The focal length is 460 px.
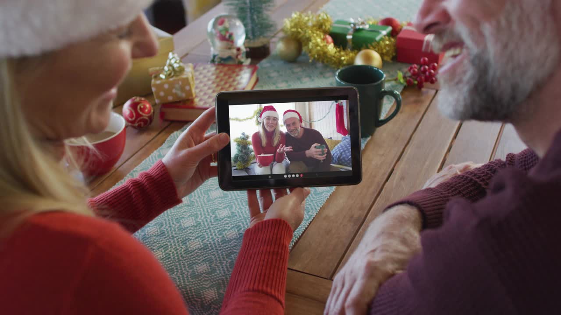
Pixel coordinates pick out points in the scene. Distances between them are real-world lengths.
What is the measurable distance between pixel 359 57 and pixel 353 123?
545 millimetres

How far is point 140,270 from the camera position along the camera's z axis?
482mm

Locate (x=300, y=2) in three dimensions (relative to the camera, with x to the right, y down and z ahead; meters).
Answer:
(0.09, -0.66, 1.96)

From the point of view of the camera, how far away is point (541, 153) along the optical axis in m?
0.67

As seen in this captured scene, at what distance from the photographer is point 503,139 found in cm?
113

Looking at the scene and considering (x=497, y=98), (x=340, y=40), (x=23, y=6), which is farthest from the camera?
(x=340, y=40)

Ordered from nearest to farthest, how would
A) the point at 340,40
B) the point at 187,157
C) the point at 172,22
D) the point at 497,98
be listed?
the point at 497,98 < the point at 187,157 < the point at 340,40 < the point at 172,22

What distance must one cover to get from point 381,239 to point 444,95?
25cm

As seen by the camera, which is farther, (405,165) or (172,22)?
(172,22)

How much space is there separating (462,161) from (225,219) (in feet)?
1.82

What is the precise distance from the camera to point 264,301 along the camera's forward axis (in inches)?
27.5

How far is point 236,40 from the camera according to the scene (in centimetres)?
147

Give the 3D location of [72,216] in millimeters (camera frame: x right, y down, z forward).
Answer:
(-218, 62, 479)

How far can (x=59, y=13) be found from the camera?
0.41 m

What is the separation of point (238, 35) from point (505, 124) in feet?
2.72

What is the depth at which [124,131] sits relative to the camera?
1.09m

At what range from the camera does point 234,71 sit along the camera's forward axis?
4.59 ft

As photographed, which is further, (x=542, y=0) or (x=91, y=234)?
(x=542, y=0)

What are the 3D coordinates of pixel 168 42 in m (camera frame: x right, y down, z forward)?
(-0.34, -0.35, 1.40)

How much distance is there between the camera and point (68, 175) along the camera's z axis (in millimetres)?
564

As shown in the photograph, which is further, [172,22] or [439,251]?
[172,22]

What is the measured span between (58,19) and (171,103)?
0.87 meters

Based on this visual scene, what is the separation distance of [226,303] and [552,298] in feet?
1.48
